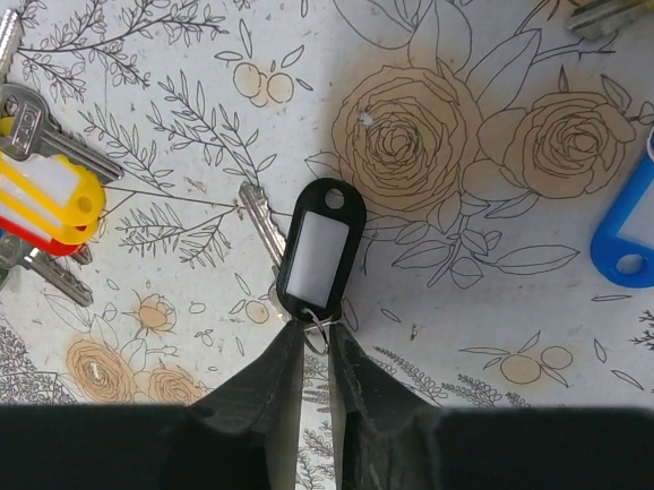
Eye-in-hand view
How much jaw opening does the black-tagged key near x=329, y=212 require?
approx. 2.1 cm
Figure out the length of the black-tagged key near x=329, y=212.
approx. 4.6 cm
Checking: how far is the black-tagged key near x=329, y=212 from my camera right now?
approx. 13.3 cm
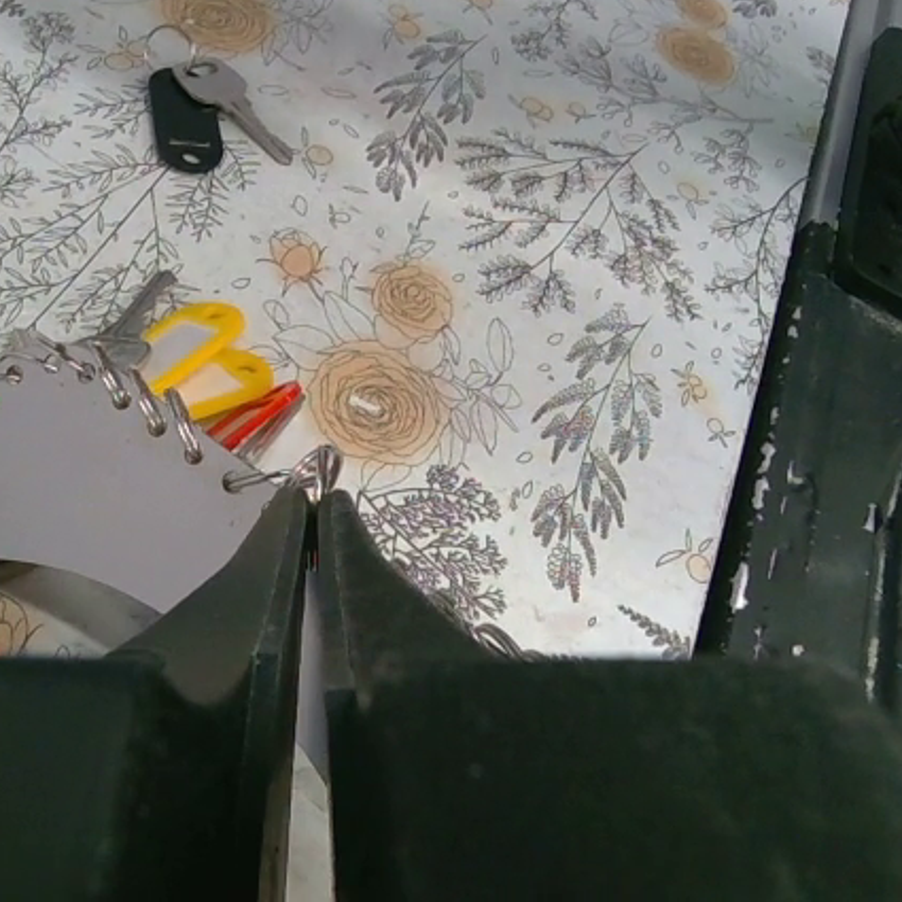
How much jaw opening does the black tag near x=189, y=147 require?
approx. 2.2 cm
Checking: how far is the black tag near x=189, y=147 from my camera right now?
approx. 26.7 cm
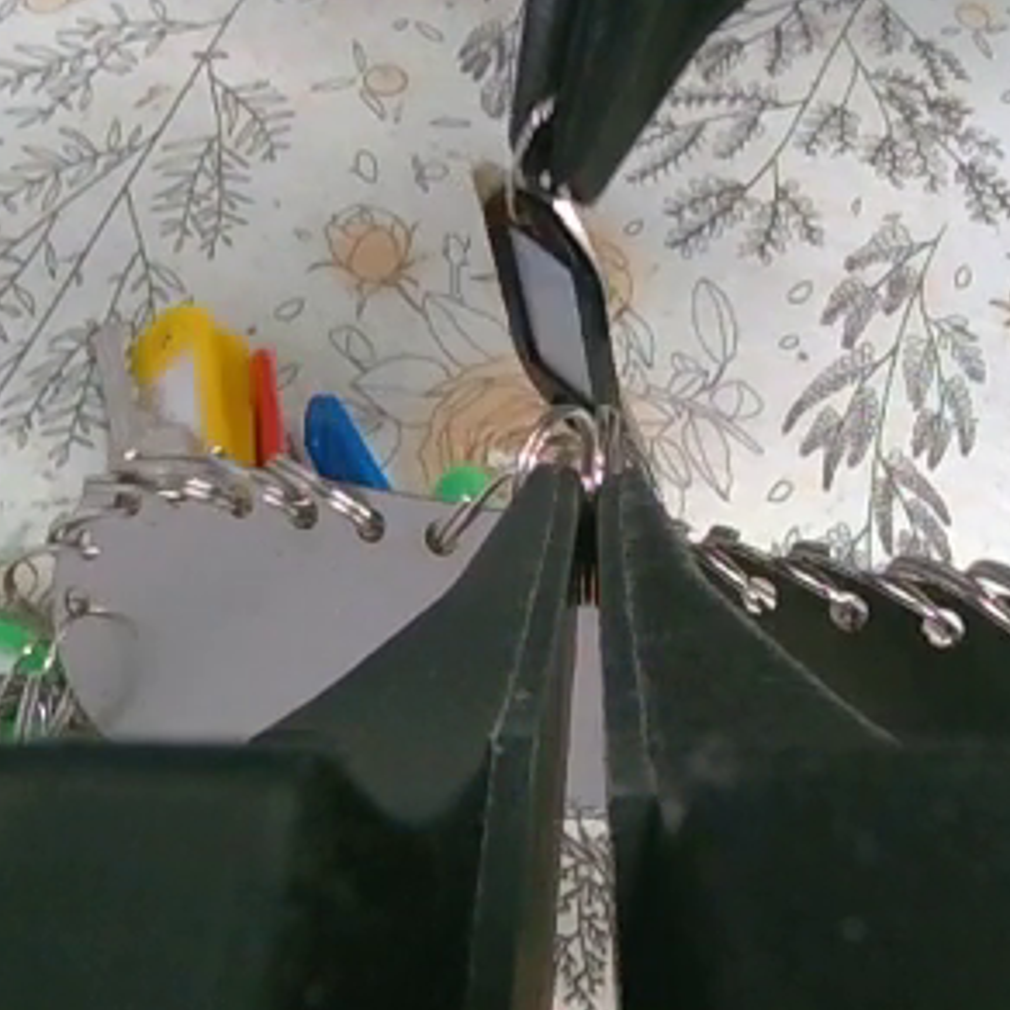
How much jaw opening does the yellow-tagged key near x=188, y=361 require?
approx. 1.8 cm
Checking: how far is the yellow-tagged key near x=188, y=361 from my camera right now?
approx. 23.1 cm
